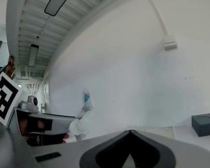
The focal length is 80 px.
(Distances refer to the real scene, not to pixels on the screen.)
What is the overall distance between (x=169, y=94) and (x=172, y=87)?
0.052 m

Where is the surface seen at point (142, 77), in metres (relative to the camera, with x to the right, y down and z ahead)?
(0.259, -0.050, 0.514)

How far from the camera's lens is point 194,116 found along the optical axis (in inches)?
9.41

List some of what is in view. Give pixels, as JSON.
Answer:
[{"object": "packet", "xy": [85, 105]}]

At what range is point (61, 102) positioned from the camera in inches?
60.24

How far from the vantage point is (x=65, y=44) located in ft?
5.487

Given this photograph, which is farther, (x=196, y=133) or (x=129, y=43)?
(x=129, y=43)

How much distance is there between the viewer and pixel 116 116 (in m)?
0.641

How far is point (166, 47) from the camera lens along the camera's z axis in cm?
38.6

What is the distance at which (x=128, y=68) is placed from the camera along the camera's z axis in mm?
600

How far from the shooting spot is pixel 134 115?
0.530m

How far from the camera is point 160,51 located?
433mm

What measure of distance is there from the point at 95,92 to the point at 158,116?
24.81 inches

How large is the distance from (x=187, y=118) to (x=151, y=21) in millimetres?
777

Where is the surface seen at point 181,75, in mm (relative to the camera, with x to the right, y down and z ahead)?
(454, -63, 330)

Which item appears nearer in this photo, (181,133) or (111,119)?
(181,133)

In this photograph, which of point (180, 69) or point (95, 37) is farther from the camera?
point (95, 37)

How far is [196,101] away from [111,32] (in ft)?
3.115
